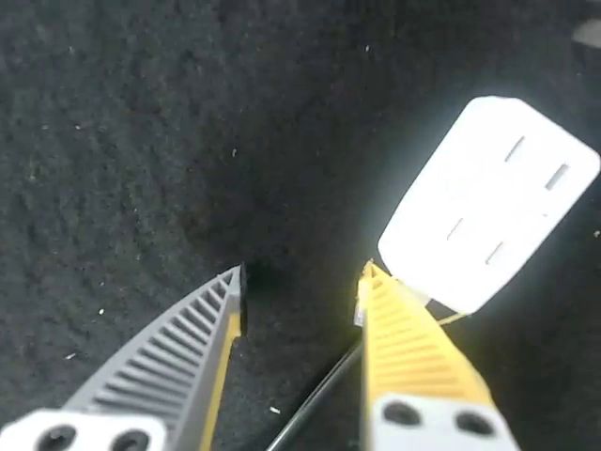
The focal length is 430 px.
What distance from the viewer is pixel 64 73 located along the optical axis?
0.388 feet

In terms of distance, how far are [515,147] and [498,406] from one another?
0.275ft

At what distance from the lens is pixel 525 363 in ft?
0.444

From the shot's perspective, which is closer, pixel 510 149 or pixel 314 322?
pixel 510 149

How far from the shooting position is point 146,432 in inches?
2.70

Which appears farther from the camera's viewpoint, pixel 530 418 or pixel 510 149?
pixel 530 418

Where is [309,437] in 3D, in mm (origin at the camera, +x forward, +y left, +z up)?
(139, -7, -71)

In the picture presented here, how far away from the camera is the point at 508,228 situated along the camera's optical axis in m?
0.115

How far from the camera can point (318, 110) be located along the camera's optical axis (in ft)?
0.398

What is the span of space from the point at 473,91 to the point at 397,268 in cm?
5.4

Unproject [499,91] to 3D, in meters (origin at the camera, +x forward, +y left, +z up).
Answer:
(0.121, -0.059, 0.036)

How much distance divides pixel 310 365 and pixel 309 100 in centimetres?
8.1

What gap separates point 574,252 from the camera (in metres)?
0.130

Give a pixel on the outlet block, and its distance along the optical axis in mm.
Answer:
(488, 201), 114 mm

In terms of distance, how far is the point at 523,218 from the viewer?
11.4cm

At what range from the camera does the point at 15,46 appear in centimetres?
11.7
